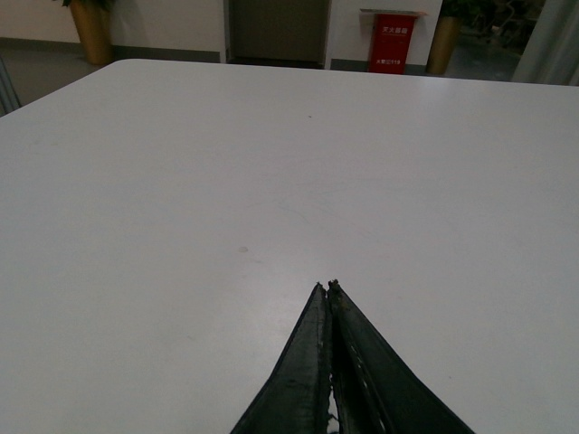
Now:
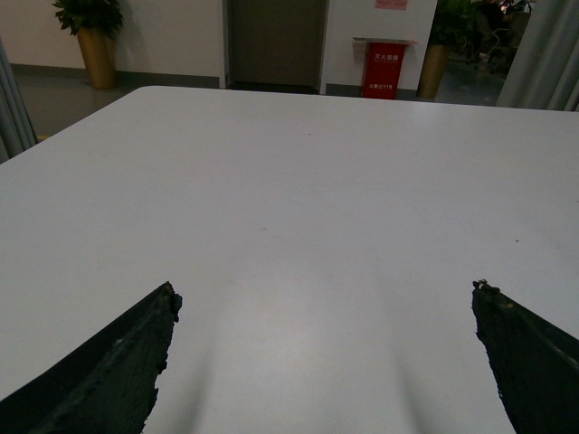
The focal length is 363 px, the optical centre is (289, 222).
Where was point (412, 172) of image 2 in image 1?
[431, 163]
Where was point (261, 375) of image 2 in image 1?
out of view
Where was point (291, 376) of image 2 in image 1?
out of view
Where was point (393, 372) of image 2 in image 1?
out of view
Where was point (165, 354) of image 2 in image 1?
on the gripper
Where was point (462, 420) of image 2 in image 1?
out of view
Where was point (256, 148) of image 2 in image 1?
[245, 133]
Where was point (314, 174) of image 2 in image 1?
[312, 166]
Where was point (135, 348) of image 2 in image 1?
on the gripper
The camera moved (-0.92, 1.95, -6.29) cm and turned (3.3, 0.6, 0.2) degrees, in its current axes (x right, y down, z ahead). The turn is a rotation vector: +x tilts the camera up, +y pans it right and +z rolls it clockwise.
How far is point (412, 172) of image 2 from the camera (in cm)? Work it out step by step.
Match in image 1: (431, 163)
Lens distortion: small
Corrected for the turn = (431, 163) rotated by (-3.3, -0.6, -0.2) degrees = (425, 184)
Disparity in x = 425 − 412 = 13 px
Pixels from centre = 425 − 289 = 136 px
Depth = (focal length × move right − pixels from centre × move ahead) / disparity = (363 × (-0.92) − 136 × (-6.29)) / 13 = (-333.96 − (-855.44)) / 13 = 521.48 / 13 = 40.1 cm
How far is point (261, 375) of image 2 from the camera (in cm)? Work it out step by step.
Match in image 1: out of view, so can't triangulate
Estimated depth ≈ 17.3 cm
